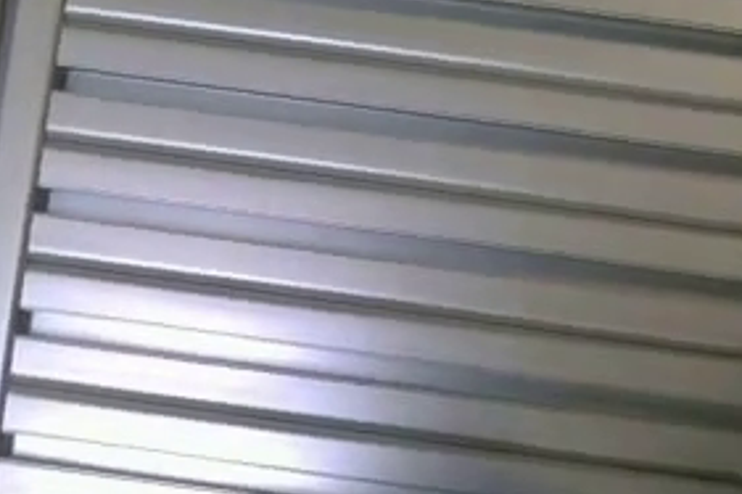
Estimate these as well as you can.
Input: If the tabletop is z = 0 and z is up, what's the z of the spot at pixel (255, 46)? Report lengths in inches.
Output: Relative to the tabletop, the height of the spot at pixel (255, 46) is 0.0 in.
